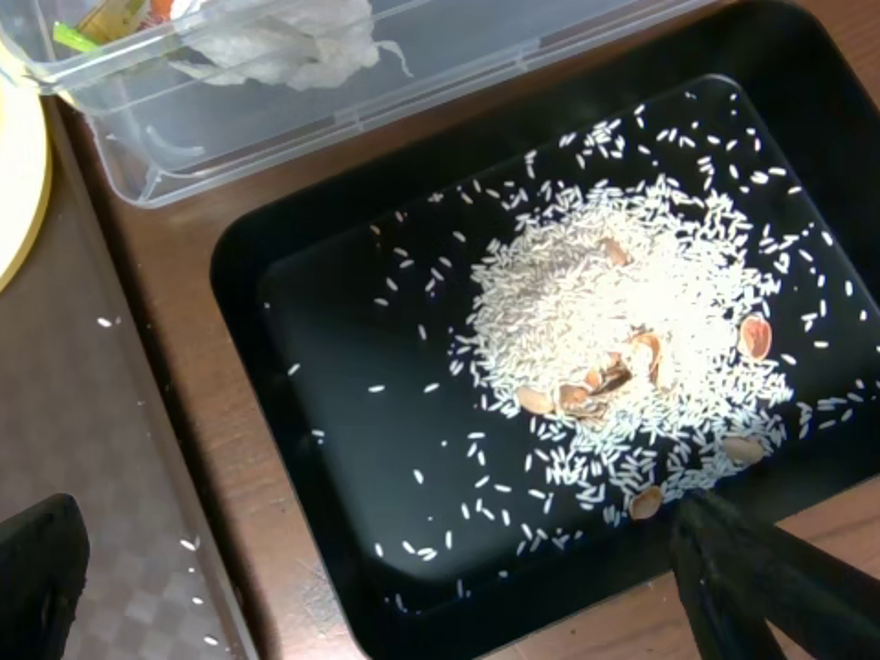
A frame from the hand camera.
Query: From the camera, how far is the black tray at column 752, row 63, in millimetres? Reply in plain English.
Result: 269 millimeters from the camera.
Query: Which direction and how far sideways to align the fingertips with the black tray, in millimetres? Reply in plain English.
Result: It's 174 millimeters to the right.
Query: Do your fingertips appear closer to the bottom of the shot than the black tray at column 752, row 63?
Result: Yes.
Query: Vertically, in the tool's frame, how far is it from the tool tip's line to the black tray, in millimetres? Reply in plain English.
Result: That's 69 millimeters up, gripper frame.
